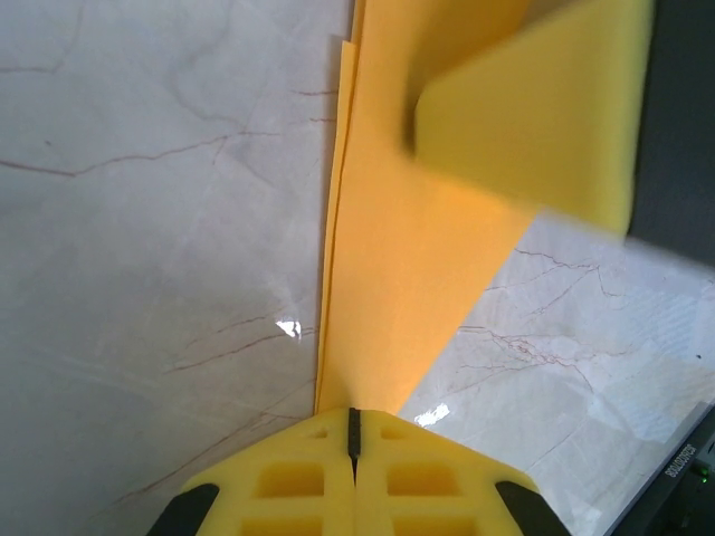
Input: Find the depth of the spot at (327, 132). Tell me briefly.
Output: Somewhere near 7.7cm.
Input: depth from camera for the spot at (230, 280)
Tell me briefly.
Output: I'd say 7.2cm.
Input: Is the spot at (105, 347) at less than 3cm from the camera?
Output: Nope.
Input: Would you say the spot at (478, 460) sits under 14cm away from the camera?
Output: Yep.
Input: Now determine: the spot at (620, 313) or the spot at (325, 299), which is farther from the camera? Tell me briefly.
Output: The spot at (620, 313) is the more distant one.
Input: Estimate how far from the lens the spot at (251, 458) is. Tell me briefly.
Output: 7.0cm or so.
